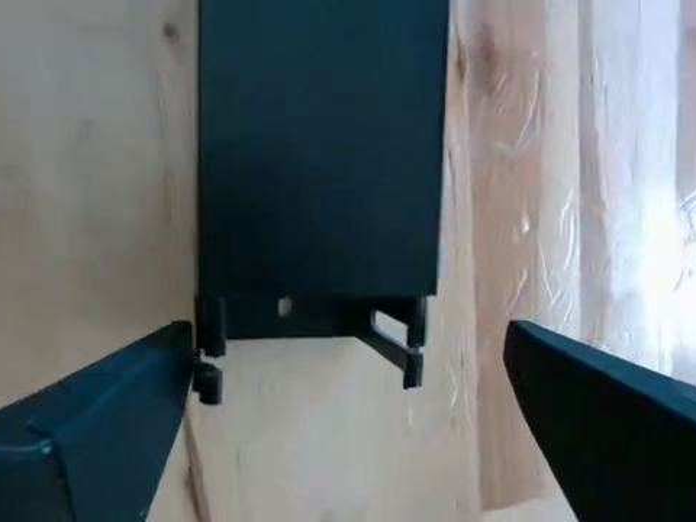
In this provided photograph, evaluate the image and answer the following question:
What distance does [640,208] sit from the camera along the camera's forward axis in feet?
0.606

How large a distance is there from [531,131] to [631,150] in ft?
0.144

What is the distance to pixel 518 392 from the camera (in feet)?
0.338

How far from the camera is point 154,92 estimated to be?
4.97 inches

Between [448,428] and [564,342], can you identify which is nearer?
[564,342]

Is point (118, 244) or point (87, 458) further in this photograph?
point (118, 244)

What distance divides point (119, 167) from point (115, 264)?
0.089ft

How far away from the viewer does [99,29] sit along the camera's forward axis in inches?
4.74

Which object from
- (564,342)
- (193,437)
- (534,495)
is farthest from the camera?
(534,495)

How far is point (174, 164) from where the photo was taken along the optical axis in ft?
0.426

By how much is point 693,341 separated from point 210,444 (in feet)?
0.630

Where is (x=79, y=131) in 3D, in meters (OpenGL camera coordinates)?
(-0.073, 0.035, -0.121)

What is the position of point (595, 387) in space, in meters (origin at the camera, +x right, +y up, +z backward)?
(0.041, -0.021, -0.081)

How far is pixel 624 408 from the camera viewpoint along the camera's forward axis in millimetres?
75

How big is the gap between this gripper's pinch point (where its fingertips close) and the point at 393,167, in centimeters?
4.1

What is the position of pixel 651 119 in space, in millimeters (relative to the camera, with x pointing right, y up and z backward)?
(112, 52, -183)

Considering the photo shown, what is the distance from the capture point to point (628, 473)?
0.245 ft

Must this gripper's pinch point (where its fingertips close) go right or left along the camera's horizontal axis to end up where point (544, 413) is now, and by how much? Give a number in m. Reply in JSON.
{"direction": "right", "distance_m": 0.037}

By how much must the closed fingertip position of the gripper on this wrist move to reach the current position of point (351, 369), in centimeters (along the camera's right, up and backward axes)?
(0.0, -1.6, -4.4)

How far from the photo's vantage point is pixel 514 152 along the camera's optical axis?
0.165 metres

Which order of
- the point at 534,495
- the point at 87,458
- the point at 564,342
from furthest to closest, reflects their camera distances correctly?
the point at 534,495 > the point at 564,342 > the point at 87,458

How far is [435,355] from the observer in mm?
163

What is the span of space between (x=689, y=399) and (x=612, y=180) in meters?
0.128

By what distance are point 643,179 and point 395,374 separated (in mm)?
119

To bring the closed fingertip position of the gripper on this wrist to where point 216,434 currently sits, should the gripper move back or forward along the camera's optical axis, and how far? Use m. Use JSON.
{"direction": "forward", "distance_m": 0.032}
